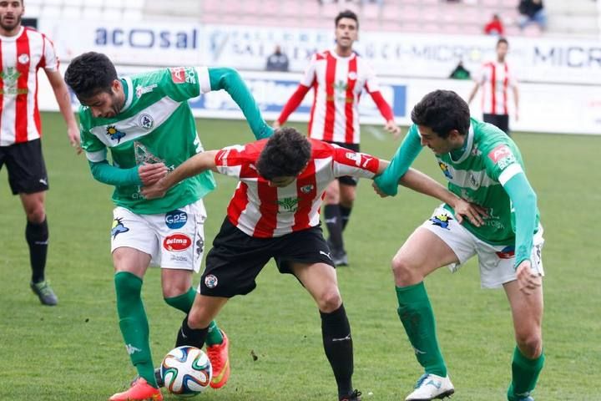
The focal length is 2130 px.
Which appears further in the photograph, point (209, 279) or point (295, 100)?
point (295, 100)

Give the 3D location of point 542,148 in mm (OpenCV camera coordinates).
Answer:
(4578, -985, 40281)

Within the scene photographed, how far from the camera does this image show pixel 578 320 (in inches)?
590

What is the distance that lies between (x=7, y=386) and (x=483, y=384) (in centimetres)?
263

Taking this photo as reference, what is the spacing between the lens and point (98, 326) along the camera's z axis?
13867mm

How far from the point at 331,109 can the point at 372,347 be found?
6.92 metres

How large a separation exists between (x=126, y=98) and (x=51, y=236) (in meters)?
9.81

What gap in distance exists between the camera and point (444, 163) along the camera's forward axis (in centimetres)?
1057

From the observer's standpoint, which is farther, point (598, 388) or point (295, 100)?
point (295, 100)

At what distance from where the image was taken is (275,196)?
10297 mm

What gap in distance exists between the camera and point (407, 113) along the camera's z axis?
44.4m

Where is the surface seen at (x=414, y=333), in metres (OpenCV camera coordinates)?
(0.57, 0.67, 10.72)

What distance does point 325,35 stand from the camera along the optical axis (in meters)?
52.3

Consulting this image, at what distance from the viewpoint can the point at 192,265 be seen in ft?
36.6

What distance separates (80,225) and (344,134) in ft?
11.6

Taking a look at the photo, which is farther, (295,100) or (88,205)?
(88,205)

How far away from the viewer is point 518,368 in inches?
415

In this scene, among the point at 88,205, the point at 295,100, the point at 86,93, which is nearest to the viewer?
the point at 86,93

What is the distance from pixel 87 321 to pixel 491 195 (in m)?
4.38

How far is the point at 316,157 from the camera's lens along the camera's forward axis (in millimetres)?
10164

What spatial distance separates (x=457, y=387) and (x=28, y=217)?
4600mm

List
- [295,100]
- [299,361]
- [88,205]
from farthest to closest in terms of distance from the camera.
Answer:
[88,205] → [295,100] → [299,361]

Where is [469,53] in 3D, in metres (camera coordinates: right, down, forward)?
(4.15, -3.59, 52.34)
